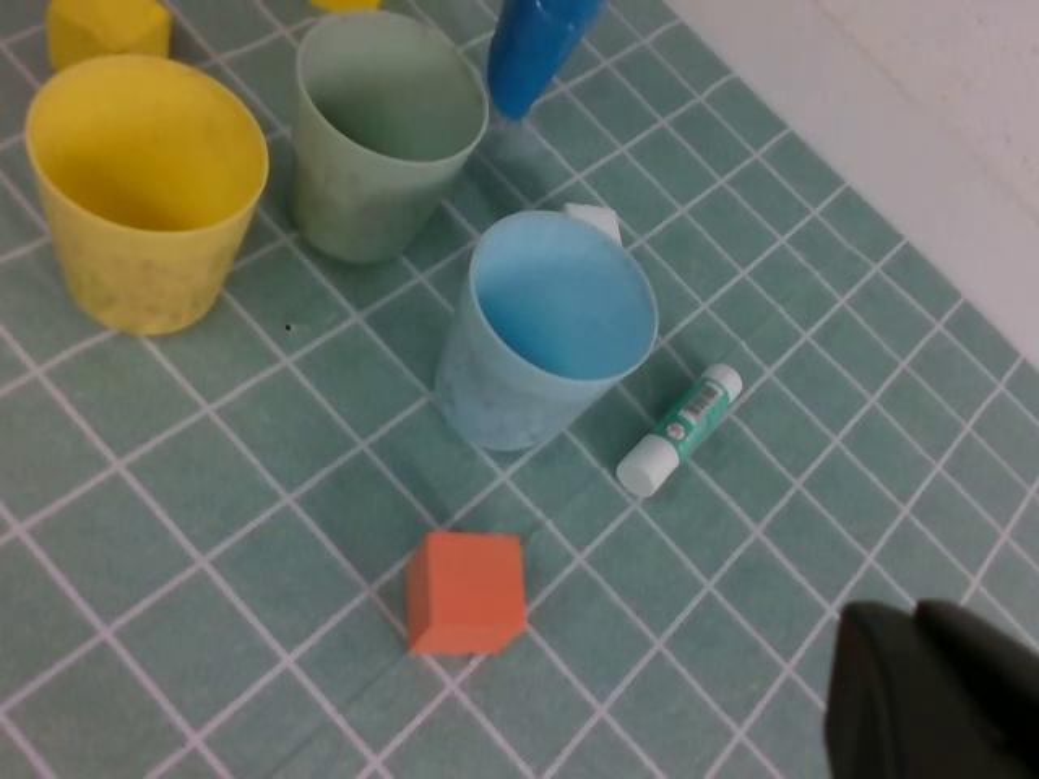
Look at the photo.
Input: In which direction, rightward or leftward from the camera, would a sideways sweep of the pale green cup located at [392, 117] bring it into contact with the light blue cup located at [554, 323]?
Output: rightward
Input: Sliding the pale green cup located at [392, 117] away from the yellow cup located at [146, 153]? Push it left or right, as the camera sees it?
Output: right
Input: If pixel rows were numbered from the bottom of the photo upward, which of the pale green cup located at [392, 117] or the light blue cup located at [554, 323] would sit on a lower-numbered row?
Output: the light blue cup
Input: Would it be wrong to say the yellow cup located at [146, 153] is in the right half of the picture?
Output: yes
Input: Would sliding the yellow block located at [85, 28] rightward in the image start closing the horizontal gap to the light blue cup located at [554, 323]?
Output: yes
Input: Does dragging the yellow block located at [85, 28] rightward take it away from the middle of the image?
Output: no
